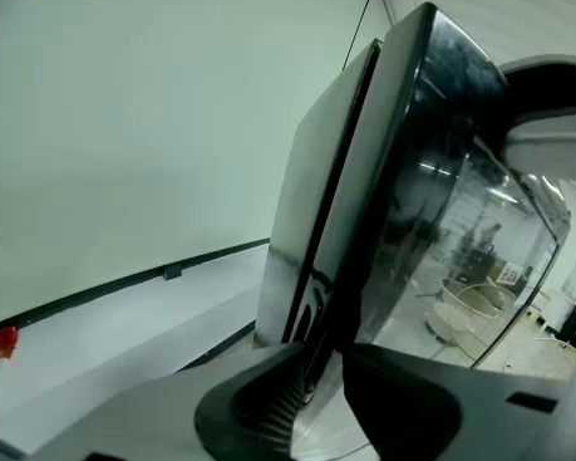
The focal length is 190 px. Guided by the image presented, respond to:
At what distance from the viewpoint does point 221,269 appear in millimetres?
939

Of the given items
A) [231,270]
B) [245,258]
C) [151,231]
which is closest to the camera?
[151,231]

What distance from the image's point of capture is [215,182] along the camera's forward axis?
2.496ft

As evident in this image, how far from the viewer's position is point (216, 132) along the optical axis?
67.1 centimetres

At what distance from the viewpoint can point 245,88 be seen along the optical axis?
0.666 meters

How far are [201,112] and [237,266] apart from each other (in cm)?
71.5

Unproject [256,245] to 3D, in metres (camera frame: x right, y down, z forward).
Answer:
(-0.199, 0.094, 1.202)

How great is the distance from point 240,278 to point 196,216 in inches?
14.16

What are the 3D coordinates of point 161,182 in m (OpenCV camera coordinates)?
(-0.427, -0.163, 0.593)

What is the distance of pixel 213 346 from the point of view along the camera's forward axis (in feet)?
2.675

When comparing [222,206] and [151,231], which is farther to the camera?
[222,206]

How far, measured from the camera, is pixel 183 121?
0.565 meters

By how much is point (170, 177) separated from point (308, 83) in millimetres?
811

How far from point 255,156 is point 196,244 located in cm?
46.6

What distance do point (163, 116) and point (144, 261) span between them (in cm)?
49.5

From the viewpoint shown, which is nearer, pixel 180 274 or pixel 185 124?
pixel 185 124

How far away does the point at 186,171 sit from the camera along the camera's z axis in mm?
649

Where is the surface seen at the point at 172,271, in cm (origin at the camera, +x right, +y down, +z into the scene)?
(-51.3, 17.2, 78.3)

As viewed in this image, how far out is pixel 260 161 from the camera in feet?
2.939

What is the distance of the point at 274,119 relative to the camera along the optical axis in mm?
844

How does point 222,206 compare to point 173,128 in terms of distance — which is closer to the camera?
point 173,128

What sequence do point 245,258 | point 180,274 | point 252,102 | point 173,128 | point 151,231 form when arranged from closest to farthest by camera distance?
point 173,128 < point 151,231 < point 252,102 < point 180,274 < point 245,258

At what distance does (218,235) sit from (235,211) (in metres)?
0.134
